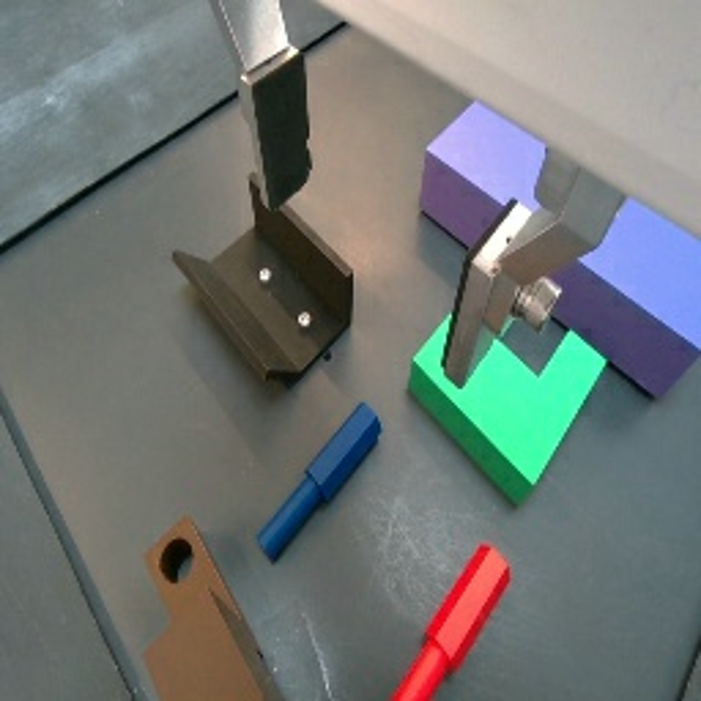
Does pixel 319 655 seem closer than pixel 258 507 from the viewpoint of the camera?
Yes

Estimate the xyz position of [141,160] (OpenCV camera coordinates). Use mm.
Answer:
(-211, -149, 445)

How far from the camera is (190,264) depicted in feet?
1.114

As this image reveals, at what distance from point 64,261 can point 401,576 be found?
355 millimetres

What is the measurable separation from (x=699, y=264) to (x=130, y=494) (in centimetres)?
42.8

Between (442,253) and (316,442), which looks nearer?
(316,442)

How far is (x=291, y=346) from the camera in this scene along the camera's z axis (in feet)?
1.109

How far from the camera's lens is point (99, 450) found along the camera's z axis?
0.308 m

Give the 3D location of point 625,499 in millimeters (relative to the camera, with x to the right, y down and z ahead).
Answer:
(195, 78, 292)

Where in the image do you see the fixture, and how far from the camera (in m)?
[269, 297], 0.359 m

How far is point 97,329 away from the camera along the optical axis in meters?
0.353

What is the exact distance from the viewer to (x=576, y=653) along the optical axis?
0.252 m

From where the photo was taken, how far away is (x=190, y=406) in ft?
1.059

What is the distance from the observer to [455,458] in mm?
305

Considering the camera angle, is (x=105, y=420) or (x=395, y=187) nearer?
(x=105, y=420)

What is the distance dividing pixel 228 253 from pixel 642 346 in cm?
33.3

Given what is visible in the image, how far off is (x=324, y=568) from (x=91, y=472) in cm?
17.3

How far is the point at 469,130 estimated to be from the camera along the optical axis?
1.242 ft
